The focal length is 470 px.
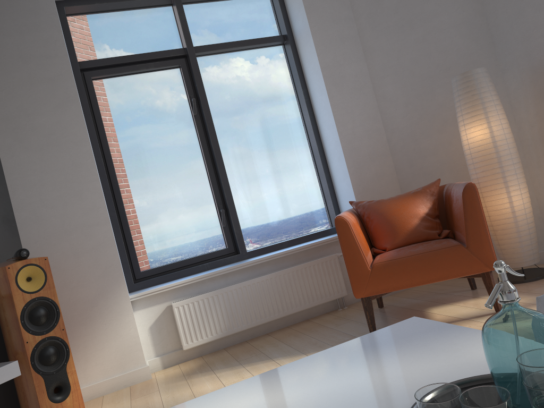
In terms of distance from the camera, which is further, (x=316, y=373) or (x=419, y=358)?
(x=316, y=373)

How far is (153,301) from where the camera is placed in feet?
11.7

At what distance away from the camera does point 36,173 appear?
3272 millimetres

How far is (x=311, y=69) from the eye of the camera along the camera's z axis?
4.19 m

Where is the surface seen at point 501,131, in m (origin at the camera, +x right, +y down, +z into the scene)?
(1.61, -0.51, 3.31)

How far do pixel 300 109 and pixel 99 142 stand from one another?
1823mm

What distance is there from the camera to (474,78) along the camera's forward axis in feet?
11.0

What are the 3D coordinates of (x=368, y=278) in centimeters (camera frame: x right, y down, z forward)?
(60, 46, 293)

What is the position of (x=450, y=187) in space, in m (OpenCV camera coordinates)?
(1.24, -0.12, 3.27)

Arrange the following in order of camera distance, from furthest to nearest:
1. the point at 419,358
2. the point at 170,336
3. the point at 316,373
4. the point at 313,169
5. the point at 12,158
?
1. the point at 313,169
2. the point at 170,336
3. the point at 12,158
4. the point at 316,373
5. the point at 419,358

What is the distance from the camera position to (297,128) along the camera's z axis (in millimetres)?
4410

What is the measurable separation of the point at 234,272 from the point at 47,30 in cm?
226

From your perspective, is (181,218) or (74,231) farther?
(181,218)

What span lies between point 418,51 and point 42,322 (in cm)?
346

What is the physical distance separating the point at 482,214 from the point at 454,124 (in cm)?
136

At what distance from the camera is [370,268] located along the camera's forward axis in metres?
2.95

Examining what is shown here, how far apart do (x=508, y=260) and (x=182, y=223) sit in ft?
8.36

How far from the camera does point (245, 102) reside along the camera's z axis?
428 centimetres

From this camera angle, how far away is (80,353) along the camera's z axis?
3.24 meters

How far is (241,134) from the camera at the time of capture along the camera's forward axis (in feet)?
13.9

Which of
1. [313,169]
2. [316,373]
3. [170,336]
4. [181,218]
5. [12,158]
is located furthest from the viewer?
[313,169]

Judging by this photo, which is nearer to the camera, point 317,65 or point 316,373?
point 316,373

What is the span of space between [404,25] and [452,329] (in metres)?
3.29
